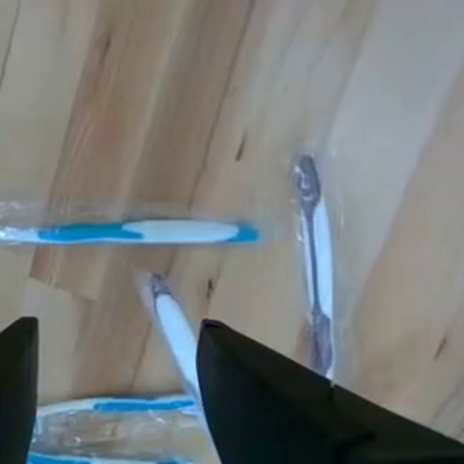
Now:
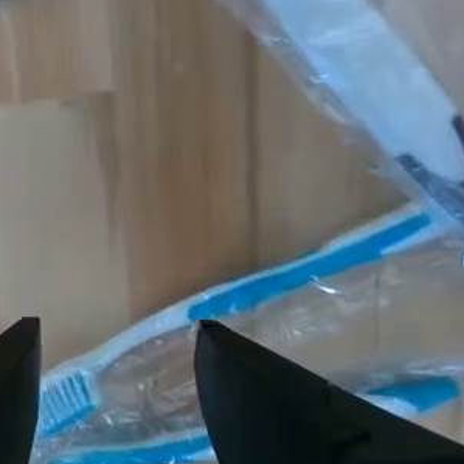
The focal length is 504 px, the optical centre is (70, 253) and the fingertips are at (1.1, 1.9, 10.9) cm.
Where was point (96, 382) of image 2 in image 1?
[41, 422]
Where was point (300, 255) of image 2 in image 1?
[147, 398]
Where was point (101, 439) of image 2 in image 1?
[38, 450]
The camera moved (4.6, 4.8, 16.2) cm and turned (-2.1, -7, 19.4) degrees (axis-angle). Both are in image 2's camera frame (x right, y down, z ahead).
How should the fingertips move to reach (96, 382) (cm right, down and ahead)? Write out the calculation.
Same point in image 1: (41, 422)
Lens distortion: small
Without the rotation = (41, 422) rotated by (2.1, 7, -19.4) degrees = (156, 393)
Shift in x = 156 - 96 = 60 px
Pixels from centre = 156 - 70 = 86 px
Depth = (focal length × move right - pixels from centre × move ahead) / shift = (504 × 4.6 - 86 × 16.2) / 60 = (2318.4 - 1393.2) / 60 = 925.2 / 60 = 15.4 cm
Right of the camera = (x - centre x) × depth / focal length = (96 - 70) × 15.4 / 504 = 0.8 cm
Down from the camera = (y - centre y) × depth / focal length = (382 - 253) × 15.4 / 504 = 3.9 cm
Offset = (right, down, depth) - fingertips = (0.8, 3.9, 15.4) - (1.1, 1.9, 10.9) = (-0.3, 2.0, 4.5) cm
Would closing now pinch that exact spot? no
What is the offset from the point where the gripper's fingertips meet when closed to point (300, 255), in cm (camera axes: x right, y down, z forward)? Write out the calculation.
Same point in image 1: (147, 398)
Lens distortion: small
Without the rotation = (147, 398) rotated by (2.1, 7, -19.4) degrees = (252, 338)
Shift in y = 338 - 255 = 83 px
Pixels from centre = 338 - 253 = 85 px
Depth = (focal length × move down - pixels from centre × move ahead) / shift = (504 × 4.8 - 85 × 16.2) / 83 = (2419.2 - 1377) / 83 = 1042.2 / 83 = 12.6 cm
Right of the camera = (x - centre x) × depth / focal length = (300 - 70) × 12.6 / 504 = 5.8 cm
Down from the camera = (y - centre y) × depth / focal length = (255 - 253) × 12.6 / 504 = 0.0 cm
Offset = (right, down, depth) - fingertips = (5.8, 0.0, 12.6) - (1.1, 1.9, 10.9) = (4.7, -1.9, 1.7) cm
Would closing now pinch that exact spot? no
